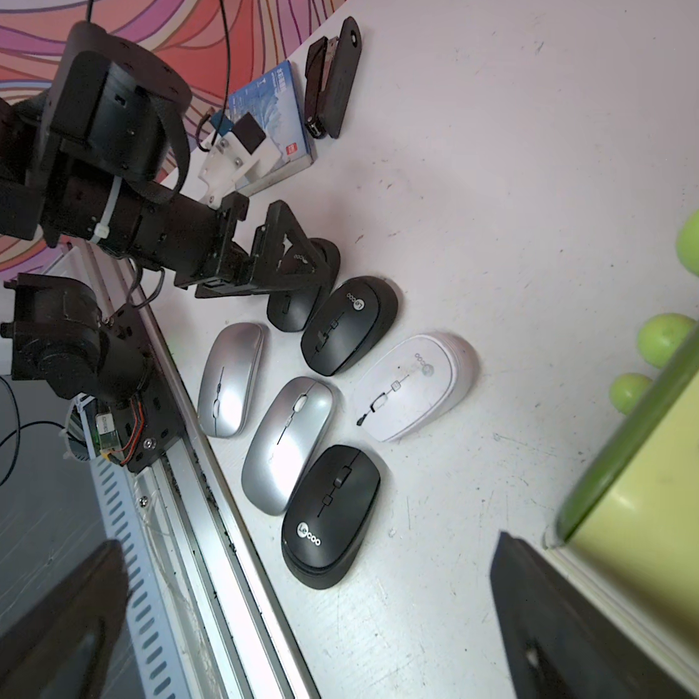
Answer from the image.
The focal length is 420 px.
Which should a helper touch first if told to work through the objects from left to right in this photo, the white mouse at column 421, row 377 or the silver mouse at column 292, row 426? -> The silver mouse
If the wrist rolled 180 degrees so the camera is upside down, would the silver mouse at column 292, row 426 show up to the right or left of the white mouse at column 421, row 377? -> Right
